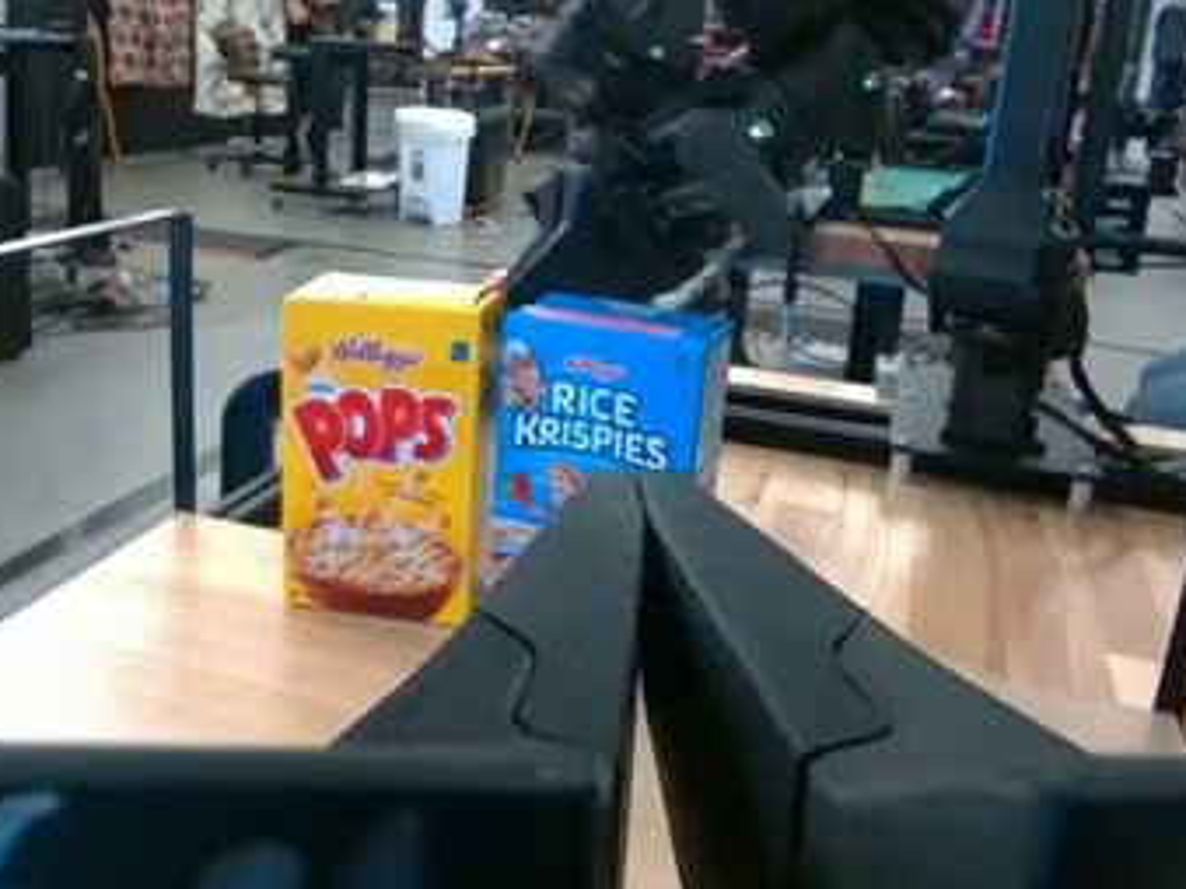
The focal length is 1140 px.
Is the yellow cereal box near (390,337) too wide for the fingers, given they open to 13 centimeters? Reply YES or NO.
NO
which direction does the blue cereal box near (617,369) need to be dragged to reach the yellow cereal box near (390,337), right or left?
left
